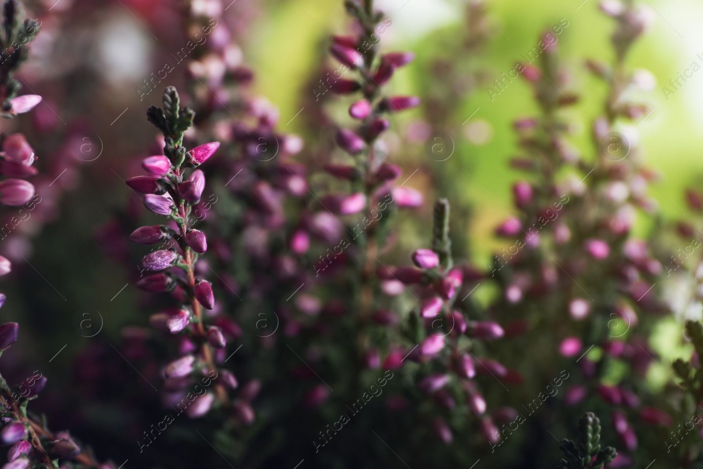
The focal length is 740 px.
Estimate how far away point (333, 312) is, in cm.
16.5
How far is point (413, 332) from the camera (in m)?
0.146
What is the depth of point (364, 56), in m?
0.152
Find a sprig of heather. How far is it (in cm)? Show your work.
Position in the image: (180, 247)
Endpoints: (166, 89), (197, 416)
Size in pixels = sqrt((197 - 166)^2 + (416 - 89)^2) = 328 px
Real size ≈ 5.5 cm
Depth = focal length * real size / size in pixels = 740 * 5.5 / 328 = 12.4 cm
